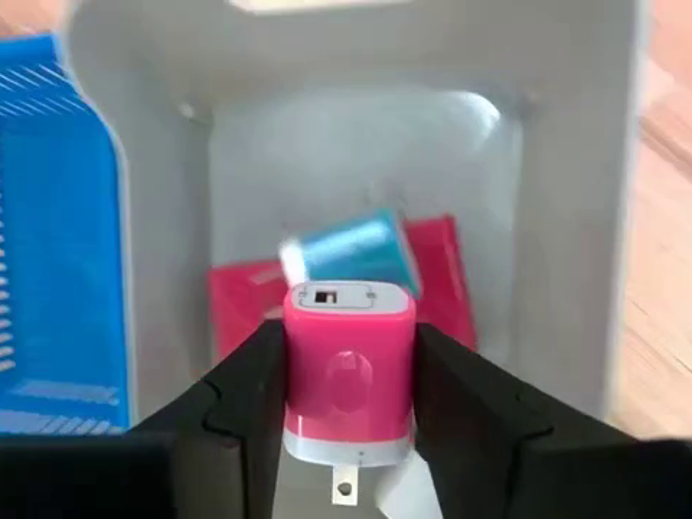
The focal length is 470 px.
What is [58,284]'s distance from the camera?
21.6 centimetres

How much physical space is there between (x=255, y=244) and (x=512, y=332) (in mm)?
108

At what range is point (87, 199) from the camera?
8.21 inches

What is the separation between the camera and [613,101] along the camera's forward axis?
0.343 ft

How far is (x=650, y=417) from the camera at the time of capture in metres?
0.183

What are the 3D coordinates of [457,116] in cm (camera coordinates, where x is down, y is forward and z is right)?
(-5.4, 17.9, 4.1)

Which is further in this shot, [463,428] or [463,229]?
[463,229]

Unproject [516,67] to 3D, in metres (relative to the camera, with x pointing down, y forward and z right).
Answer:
(-0.061, 0.154, 0.054)

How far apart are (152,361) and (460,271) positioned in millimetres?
111

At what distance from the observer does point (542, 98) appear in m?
0.155

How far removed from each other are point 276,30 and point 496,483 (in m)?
0.136

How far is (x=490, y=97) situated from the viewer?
17.5 centimetres

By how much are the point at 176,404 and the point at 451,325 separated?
112 mm

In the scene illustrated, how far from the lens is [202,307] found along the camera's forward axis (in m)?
0.193

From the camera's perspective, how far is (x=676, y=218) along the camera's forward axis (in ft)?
0.572

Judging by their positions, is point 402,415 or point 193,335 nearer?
point 402,415

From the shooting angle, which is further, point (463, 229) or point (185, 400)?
point (463, 229)
